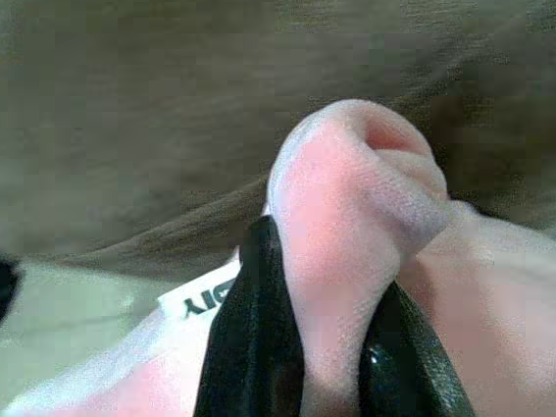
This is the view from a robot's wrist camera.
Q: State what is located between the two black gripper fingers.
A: A fold of soft pink fabric is between the two black gripper fingers.
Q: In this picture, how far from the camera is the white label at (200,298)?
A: 12.4 centimetres
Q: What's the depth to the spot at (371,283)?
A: 6.2 centimetres
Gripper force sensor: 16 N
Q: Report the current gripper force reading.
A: 16 N
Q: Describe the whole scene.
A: Two black gripper fingers are pinching a bunched-up fold of soft pink cloth, with a white tag with dark lettering beside the left finger. Behind it is a blurry brownish-grey surface, with a paler area at the lower left.
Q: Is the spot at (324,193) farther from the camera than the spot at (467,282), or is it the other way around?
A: the spot at (467,282)
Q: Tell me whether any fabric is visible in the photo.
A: Yes, there is fabric visible in the photo.
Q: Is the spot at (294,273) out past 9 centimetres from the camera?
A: nope
